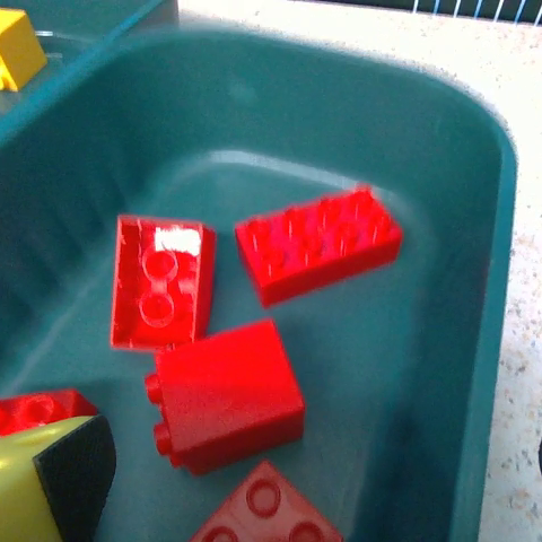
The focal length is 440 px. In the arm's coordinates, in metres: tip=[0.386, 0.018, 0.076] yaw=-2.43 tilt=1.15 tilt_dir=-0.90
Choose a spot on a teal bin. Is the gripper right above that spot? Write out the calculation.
Teal bin: pixel (488, 339)
Where the gripper would land: (311, 507)
Offset right in the image: about 0.041 m
Offset up in the image: about 0.026 m
Image right, in the arm's axes = (cos(yaw), sin(yaw)) = (cos(-2.43), sin(-2.43)) = (-0.757, -0.653)
Image up, in the arm's axes = (-sin(yaw), cos(yaw)) = (0.653, -0.757)
Move = offset right * image right + offset up * image up = 0.041 * (-0.757, -0.653) + 0.026 * (0.653, -0.757) = (-0.014, -0.046) m
New position = tip + move = (0.386, 0.018) + (-0.014, -0.046) = (0.372, -0.028) m
Length of the move = sqrt((-0.014)^2 + (-0.046)^2) = 0.048 m
Lined up (within 0.02 m)? 0.048 >= 0.02, so no
